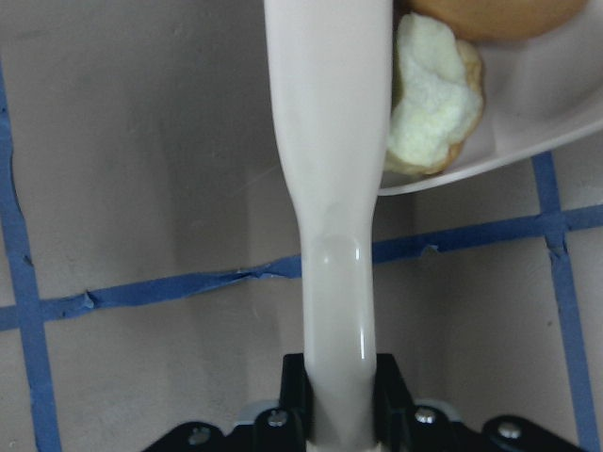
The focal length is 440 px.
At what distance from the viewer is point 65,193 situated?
190mm

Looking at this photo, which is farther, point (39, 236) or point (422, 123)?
point (39, 236)

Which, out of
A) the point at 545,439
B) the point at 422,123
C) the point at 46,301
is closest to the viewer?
the point at 545,439

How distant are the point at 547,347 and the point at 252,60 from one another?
0.616ft

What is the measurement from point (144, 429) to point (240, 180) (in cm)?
11.7

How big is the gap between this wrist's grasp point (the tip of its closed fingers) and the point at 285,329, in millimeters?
42

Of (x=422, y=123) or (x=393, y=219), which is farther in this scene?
(x=393, y=219)

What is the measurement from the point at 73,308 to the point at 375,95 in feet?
0.505

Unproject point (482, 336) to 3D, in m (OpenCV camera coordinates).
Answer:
(0.081, 0.051, 0.200)

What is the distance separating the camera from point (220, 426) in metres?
0.192

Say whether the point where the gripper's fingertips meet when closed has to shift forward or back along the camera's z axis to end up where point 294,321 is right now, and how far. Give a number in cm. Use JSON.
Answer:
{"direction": "forward", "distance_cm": 3.5}

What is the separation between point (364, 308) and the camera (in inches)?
5.45

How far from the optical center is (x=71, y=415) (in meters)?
0.188

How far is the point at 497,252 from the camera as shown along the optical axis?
0.202 meters

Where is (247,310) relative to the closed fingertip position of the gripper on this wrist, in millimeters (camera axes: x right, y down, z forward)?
(-38, -21, 33)

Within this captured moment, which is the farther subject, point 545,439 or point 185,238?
point 185,238

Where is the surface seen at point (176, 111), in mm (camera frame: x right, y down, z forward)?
(-57, -50, 191)

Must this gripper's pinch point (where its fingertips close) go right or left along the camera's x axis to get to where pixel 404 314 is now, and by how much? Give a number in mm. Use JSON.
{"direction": "right", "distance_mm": 33}

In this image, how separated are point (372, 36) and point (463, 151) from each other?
0.232 feet

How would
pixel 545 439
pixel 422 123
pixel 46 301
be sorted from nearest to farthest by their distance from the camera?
pixel 545 439, pixel 422 123, pixel 46 301

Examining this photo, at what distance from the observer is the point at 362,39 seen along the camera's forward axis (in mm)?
138

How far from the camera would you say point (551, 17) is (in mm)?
175

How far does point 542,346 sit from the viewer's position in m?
0.202

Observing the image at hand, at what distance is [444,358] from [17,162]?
20.8 centimetres

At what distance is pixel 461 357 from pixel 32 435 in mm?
192

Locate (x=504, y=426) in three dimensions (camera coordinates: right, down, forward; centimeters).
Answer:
(4.9, 4.9, 10.6)

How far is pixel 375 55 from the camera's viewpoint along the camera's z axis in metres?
0.139
